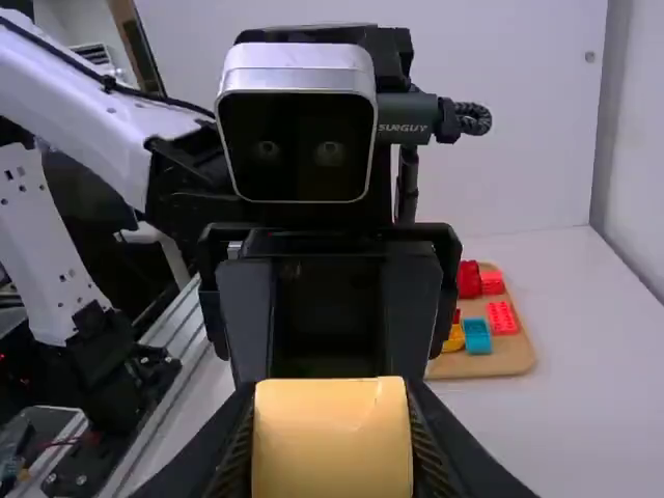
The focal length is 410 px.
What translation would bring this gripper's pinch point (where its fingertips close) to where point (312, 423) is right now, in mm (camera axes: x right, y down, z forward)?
(-5, 0, -12)

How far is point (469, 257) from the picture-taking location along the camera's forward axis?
77.4cm

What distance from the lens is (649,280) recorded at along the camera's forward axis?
2.079ft

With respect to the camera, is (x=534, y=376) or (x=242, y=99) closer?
(x=242, y=99)

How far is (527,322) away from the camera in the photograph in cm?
58.7

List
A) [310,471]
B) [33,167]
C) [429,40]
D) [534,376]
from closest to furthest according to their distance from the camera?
1. [310,471]
2. [33,167]
3. [534,376]
4. [429,40]

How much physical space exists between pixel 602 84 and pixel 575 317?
40.6 cm

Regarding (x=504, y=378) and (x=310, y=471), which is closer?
(x=310, y=471)

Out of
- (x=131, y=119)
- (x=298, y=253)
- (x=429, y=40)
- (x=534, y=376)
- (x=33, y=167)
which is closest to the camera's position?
(x=298, y=253)

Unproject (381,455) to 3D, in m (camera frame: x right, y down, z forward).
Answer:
(0.010, 0.041, 0.081)

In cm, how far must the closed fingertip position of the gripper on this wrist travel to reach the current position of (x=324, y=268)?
5.7

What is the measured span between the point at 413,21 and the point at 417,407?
738 mm

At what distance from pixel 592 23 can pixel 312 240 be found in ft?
2.427

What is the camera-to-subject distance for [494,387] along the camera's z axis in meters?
0.498

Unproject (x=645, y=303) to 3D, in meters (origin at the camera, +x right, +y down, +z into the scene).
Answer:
(0.446, 0.071, 0.574)

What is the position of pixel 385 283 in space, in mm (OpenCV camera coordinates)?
(17, 10, 135)

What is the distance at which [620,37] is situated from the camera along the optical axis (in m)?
0.646

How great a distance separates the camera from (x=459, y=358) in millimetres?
547

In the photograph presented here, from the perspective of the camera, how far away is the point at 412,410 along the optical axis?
81 mm

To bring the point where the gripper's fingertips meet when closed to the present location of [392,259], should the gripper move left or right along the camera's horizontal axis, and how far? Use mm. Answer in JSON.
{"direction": "right", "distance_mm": 20}

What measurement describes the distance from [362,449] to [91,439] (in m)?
0.529

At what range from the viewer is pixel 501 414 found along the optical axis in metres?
0.462

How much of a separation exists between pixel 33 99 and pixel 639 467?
58.5 centimetres

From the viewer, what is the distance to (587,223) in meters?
0.792

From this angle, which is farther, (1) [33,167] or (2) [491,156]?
(2) [491,156]

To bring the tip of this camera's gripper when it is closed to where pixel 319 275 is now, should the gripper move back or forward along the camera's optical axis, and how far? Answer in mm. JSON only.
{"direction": "forward", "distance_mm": 50}

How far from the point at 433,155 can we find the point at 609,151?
1.020 ft
